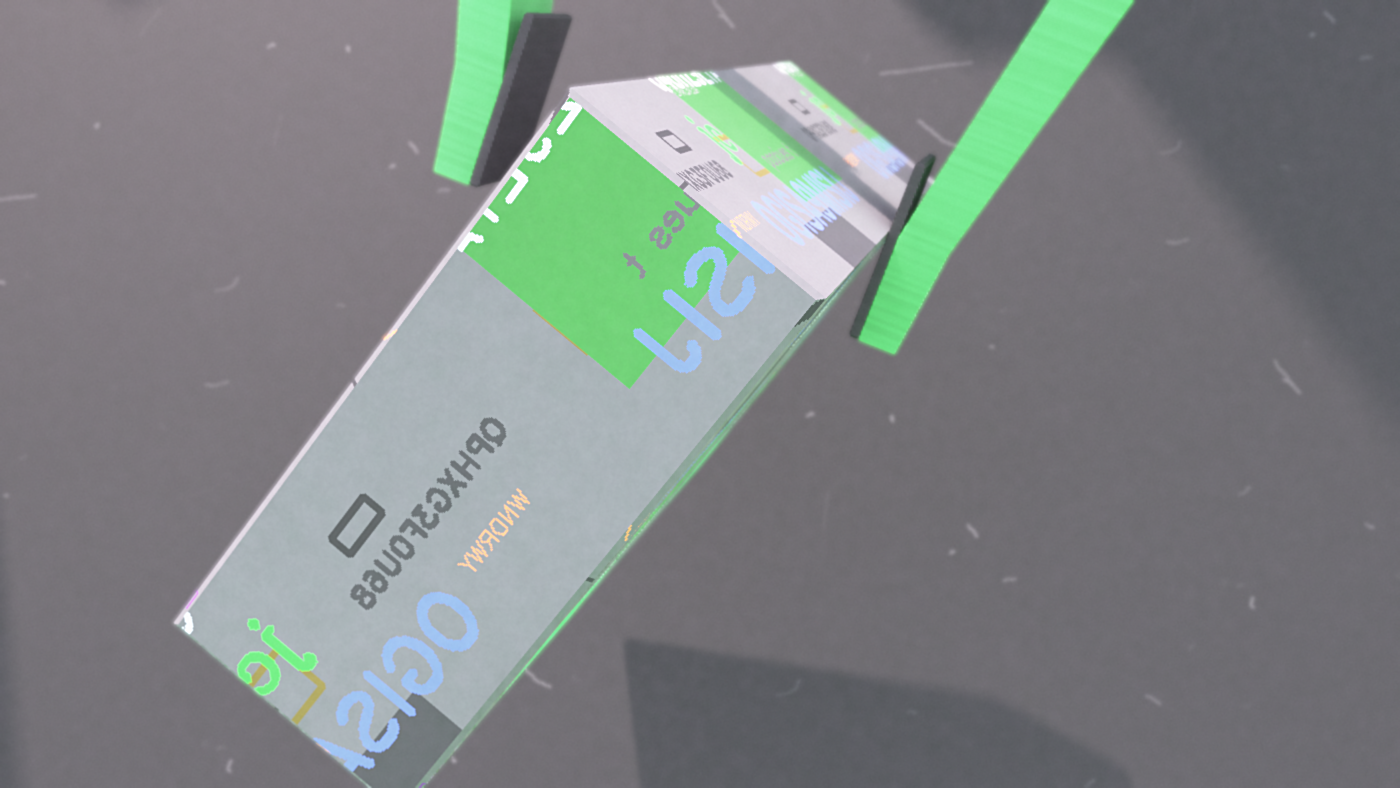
From the camera, the spot at pixel (157, 785) is more distant than the box @ (544, 403) by 187 mm.
In this image, the depth of the spot at pixel (458, 422) is roughly 223 mm.
From where the picture was taken, the spot at pixel (442, 171) is about 295 mm away.
